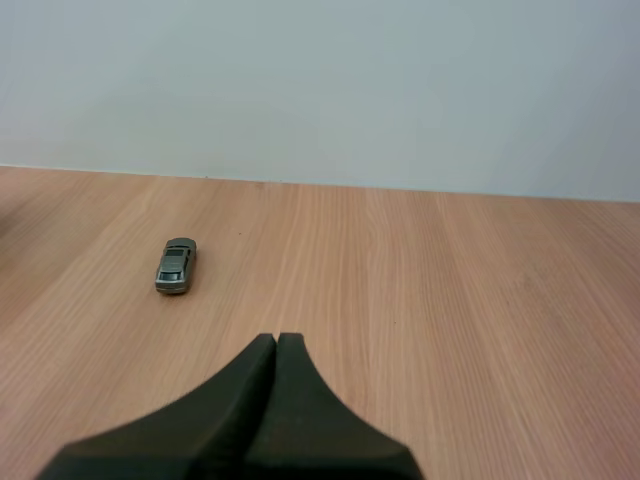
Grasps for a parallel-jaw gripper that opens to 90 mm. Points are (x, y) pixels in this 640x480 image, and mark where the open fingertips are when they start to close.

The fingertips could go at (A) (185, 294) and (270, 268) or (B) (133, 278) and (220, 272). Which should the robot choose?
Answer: B

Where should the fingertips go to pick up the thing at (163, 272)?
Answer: [[151, 269], [207, 266]]

